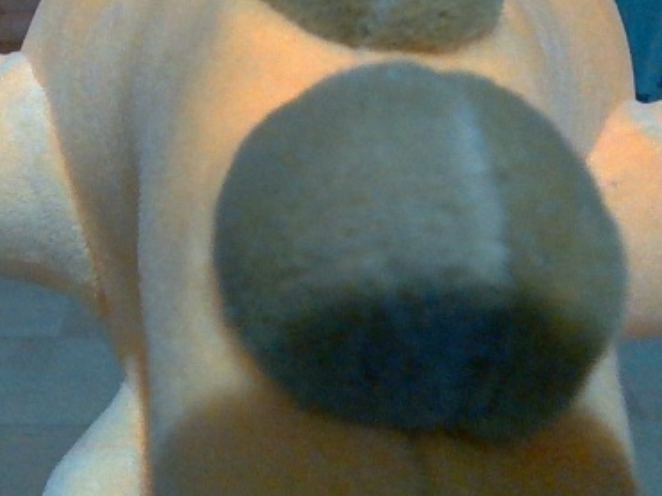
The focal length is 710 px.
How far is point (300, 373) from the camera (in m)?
0.051
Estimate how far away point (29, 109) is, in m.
0.111
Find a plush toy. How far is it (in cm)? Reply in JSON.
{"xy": [314, 125], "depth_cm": 5.4}
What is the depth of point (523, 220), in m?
0.049
